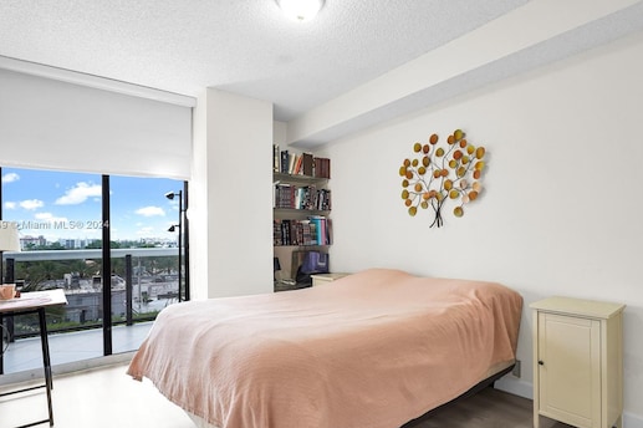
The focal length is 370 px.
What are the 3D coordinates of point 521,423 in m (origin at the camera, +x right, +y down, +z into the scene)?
(1.21, 1.27, 2.14)

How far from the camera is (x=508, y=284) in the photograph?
2.63 m

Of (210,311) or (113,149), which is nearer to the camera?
(210,311)

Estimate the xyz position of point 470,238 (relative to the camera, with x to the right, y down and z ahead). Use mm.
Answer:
(1191, 194, 2887)

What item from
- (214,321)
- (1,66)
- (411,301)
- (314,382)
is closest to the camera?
(314,382)

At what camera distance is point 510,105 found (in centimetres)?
266

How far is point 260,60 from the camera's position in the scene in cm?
300

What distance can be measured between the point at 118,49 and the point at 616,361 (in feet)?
12.4

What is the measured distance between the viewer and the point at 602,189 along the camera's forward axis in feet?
7.13

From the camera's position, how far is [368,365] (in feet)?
5.38

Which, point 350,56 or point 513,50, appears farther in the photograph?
point 350,56

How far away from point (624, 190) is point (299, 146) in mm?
3253

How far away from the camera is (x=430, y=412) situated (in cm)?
192

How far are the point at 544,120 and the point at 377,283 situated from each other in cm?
173

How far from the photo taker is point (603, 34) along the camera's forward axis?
2.09 m

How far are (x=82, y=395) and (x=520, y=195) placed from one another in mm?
3481

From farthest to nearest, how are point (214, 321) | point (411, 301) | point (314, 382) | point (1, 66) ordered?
1. point (1, 66)
2. point (411, 301)
3. point (214, 321)
4. point (314, 382)

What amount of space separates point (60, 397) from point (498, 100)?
12.7 feet

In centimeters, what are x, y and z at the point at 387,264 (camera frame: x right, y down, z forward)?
(66, 50, 362)

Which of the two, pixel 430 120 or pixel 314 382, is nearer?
pixel 314 382

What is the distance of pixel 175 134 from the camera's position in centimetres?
381

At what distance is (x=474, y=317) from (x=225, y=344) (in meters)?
1.45

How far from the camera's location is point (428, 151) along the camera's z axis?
3.21m
